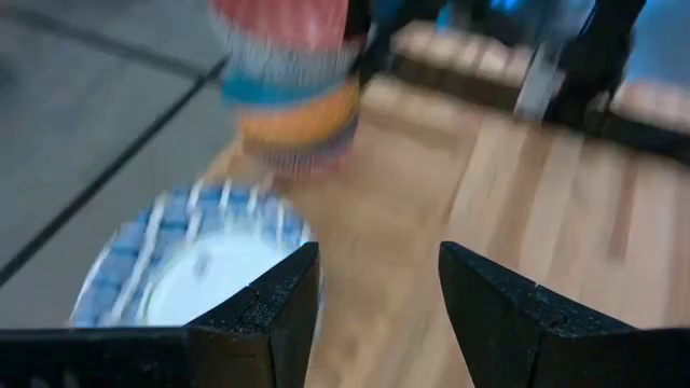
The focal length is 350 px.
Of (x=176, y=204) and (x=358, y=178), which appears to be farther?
(x=358, y=178)

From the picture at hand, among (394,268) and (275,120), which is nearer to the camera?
(275,120)

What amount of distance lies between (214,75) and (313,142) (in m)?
2.025

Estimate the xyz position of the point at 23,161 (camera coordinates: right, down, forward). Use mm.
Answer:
(-1678, -191, 1783)

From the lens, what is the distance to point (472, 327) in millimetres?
83

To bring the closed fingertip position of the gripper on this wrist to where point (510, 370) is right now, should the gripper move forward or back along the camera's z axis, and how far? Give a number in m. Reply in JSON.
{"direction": "back", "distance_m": 0.041}

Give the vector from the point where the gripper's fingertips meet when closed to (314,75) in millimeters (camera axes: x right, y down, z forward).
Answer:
(-35, -109, 148)

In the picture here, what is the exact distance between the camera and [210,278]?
0.308 m

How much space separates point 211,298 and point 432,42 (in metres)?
0.699

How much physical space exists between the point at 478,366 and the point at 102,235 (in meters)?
1.812

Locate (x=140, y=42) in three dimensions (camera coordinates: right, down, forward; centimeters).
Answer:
(-139.0, -104.3, 231.6)

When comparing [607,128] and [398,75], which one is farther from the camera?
[398,75]

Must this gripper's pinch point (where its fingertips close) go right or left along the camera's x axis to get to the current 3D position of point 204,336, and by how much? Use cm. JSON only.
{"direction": "left", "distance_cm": 2.6}

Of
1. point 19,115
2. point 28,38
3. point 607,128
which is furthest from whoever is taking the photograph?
point 28,38

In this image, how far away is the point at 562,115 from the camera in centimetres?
61.0

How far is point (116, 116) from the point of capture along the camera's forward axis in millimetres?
1929

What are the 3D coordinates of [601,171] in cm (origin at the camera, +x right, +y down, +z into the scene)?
(40.8, -4.2, 55.7)

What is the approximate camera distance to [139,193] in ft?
5.336

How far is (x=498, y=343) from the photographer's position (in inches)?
2.84

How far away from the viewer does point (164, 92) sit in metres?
2.019

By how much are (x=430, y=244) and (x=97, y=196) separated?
1.817 metres

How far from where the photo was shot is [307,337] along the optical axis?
8.7 centimetres

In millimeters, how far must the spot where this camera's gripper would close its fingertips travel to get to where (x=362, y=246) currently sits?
225

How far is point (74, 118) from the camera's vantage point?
1943 millimetres

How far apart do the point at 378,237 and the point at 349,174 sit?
0.268ft

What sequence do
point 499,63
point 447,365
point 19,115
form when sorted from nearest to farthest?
point 447,365 → point 499,63 → point 19,115

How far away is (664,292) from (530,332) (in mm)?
554
